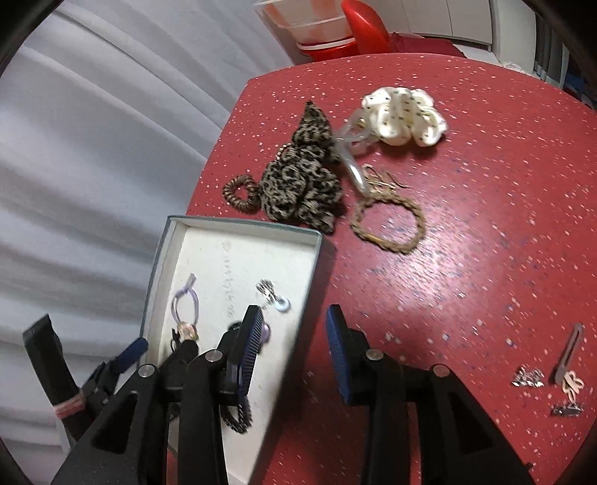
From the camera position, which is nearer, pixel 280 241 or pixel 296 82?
pixel 280 241

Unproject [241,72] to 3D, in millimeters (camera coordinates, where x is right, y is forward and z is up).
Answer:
(-152, 521, 550)

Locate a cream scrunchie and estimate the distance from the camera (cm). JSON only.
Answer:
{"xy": [403, 116], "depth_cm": 13.6}

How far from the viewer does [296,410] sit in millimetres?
164

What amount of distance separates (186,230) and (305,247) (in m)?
0.178

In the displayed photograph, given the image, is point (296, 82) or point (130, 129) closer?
point (296, 82)

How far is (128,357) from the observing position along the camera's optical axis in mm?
188

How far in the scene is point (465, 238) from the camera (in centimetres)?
13.7

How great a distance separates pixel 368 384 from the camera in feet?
0.224

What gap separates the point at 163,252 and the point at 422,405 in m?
0.296

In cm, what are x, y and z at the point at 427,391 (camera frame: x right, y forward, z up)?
(4.8, 6.1, -4.9)

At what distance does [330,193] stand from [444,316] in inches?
4.97

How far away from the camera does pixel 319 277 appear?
0.161 metres

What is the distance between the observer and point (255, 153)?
0.264m

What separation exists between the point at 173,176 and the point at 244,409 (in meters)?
0.469

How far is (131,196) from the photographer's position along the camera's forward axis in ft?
1.203

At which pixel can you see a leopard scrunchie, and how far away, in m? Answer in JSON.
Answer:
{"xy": [299, 179], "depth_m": 0.178}

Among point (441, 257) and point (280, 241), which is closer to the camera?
point (441, 257)

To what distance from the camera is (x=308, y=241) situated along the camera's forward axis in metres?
0.186
